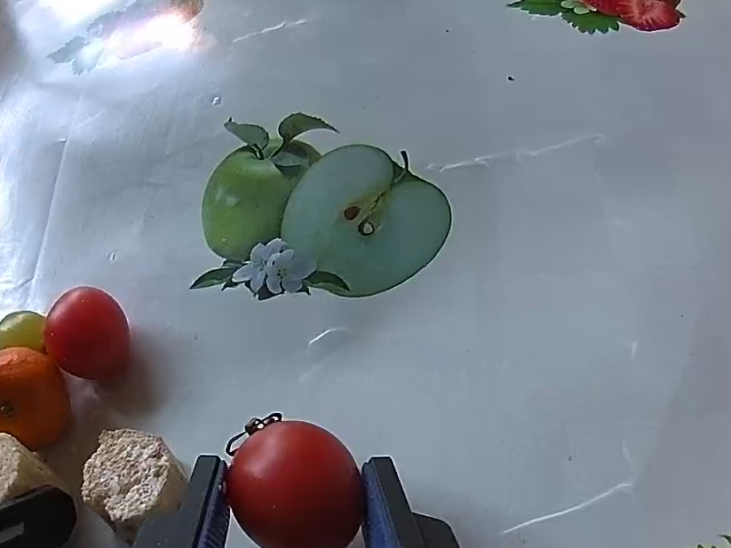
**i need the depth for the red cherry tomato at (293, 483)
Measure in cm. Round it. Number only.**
11

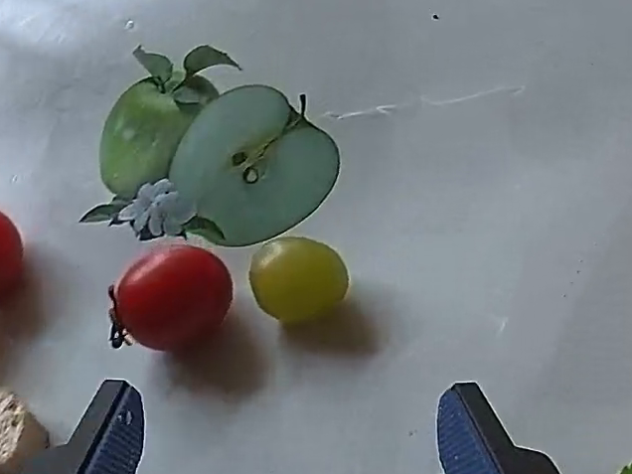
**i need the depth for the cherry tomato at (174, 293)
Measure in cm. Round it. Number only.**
16

